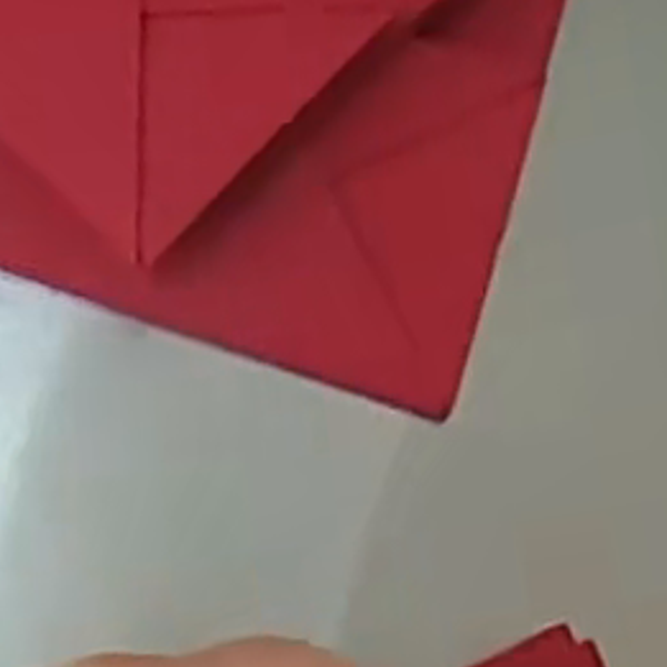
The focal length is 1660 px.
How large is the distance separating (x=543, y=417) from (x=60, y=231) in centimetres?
18.2

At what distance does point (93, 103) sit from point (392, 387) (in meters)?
0.079

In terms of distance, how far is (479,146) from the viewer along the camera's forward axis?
1.080 ft

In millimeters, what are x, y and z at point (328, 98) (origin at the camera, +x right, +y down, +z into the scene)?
(-1, -45, 319)

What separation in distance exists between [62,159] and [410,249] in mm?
69

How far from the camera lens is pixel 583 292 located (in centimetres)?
44.3

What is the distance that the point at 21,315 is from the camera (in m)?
0.321

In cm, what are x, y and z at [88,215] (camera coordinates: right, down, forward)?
(-4.6, -2.2, 30.7)

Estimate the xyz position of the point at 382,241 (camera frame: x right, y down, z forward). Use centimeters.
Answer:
(0.9, -1.8, 32.2)

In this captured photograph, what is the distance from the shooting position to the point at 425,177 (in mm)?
324

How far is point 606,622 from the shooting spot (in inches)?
17.68

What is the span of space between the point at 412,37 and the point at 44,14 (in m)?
0.072

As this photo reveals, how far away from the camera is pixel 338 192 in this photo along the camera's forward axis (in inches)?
12.60

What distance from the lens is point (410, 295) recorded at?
323 millimetres

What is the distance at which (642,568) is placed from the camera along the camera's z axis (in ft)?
1.460

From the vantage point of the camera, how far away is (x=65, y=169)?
30.8 cm

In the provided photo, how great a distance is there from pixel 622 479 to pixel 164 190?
18.6cm
